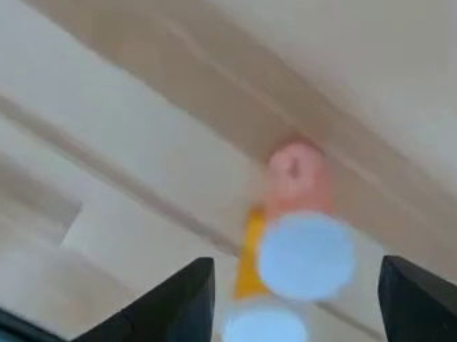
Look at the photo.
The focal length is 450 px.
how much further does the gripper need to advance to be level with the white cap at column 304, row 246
Approx. 1.0 inches.
